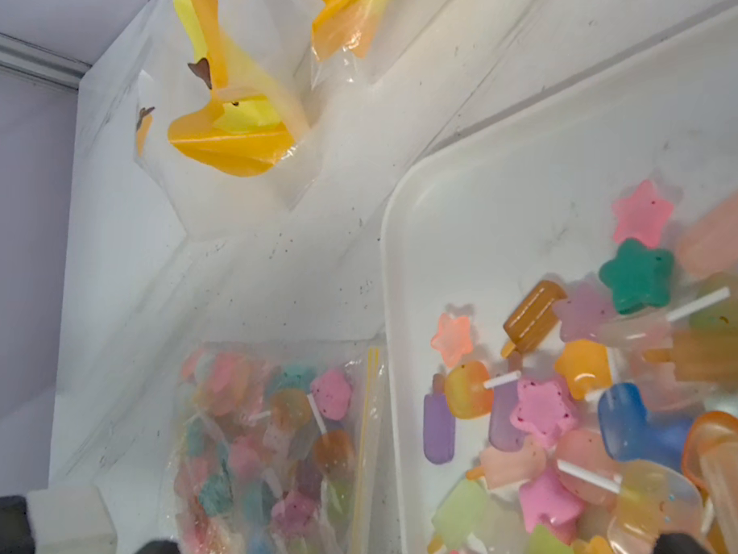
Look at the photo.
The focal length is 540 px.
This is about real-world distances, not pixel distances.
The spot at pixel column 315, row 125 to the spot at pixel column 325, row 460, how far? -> 18 centimetres
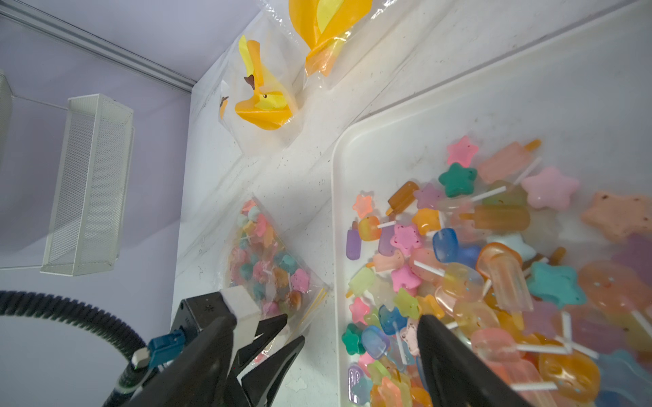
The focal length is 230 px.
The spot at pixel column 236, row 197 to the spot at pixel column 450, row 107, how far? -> 35 centimetres
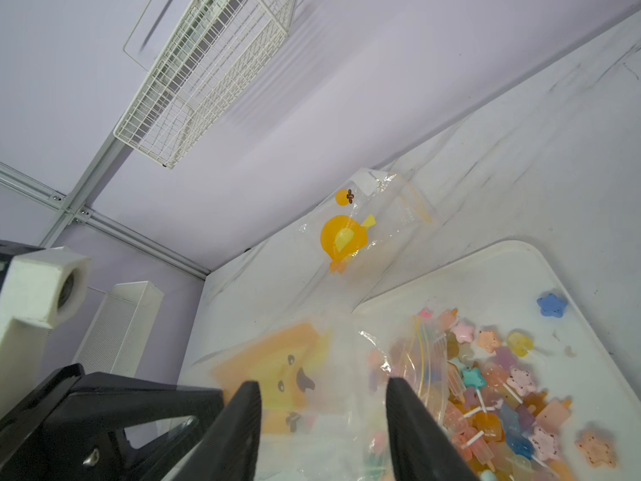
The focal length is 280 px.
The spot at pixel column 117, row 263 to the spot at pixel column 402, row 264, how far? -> 75 centimetres
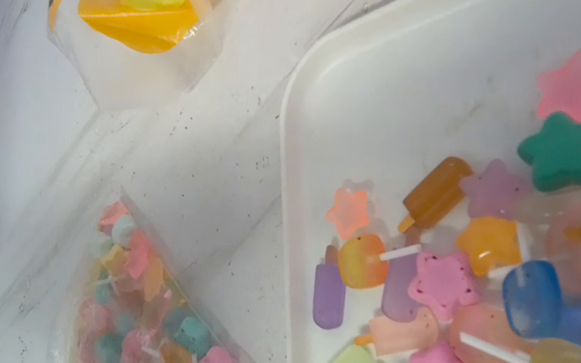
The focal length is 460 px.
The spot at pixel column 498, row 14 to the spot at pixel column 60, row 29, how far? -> 26 centimetres
